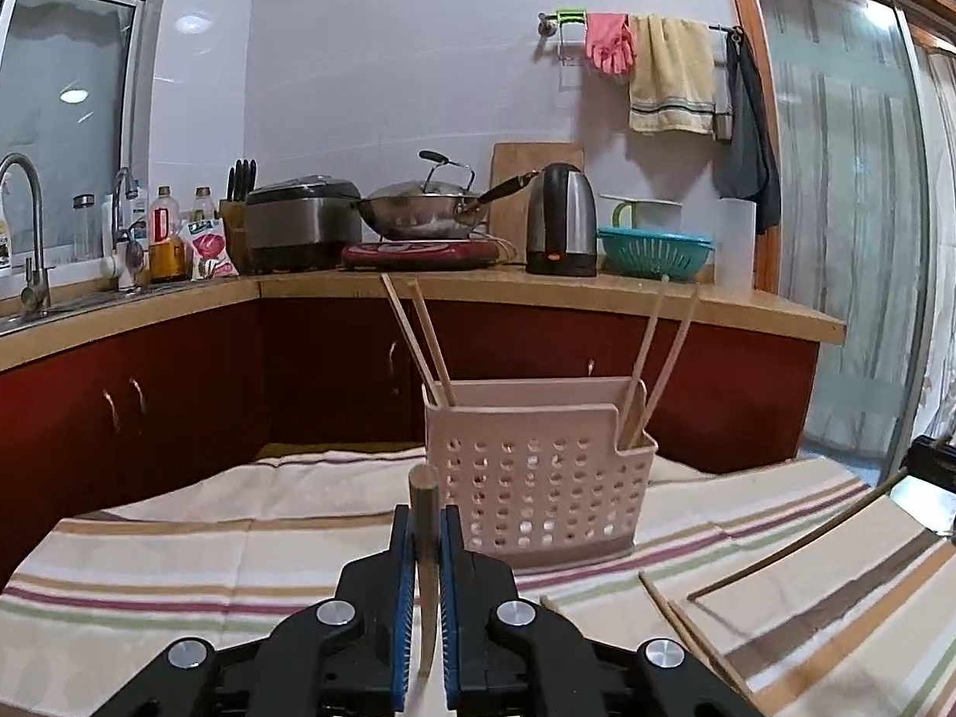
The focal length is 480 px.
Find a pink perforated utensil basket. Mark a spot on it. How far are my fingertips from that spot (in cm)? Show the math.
Where the fingertips would meet: pixel (426, 527), depth ~ 13.1 cm
Pink perforated utensil basket: pixel (532, 467), depth ~ 33.2 cm
Forward = object depth - fingertip depth = 33.2 - 13.1 = 20.1 cm
Right of the fingertips ~ 7.5 cm
Down from the fingertips ~ 1.1 cm
Total distance = sqrt(forward**2 + right**2 + down**2) = sqrt(20.1**2 + 7.5**2 + 1.1**2) = 21.5 cm
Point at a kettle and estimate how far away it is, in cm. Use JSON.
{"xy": [562, 224], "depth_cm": 83.5}
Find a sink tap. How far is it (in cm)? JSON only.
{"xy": [35, 297], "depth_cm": 78.1}
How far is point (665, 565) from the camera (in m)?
0.36
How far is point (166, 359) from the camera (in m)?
0.75
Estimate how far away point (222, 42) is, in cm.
125.1
